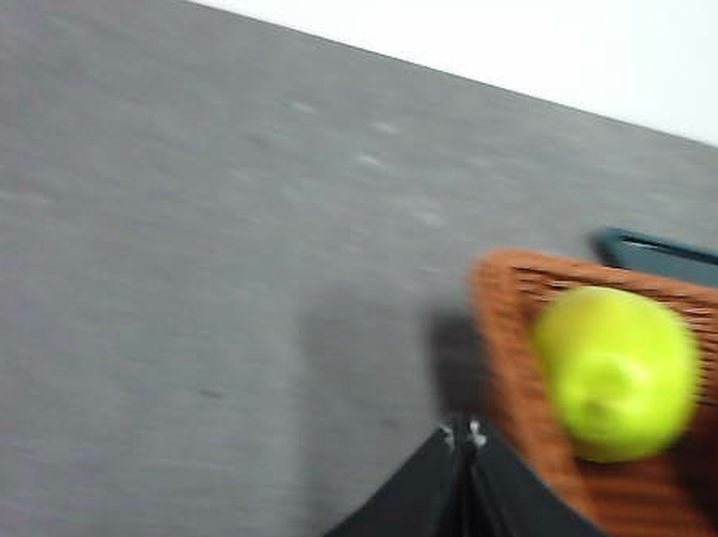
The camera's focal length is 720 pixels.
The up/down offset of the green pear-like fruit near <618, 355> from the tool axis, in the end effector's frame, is 4.2 centimetres down.
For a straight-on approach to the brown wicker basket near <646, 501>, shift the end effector 7.5 centimetres right and 11.5 centimetres down.
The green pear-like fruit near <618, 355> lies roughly 14.4 centimetres from the fingertips.
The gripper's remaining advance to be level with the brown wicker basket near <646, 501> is 13.8 centimetres.
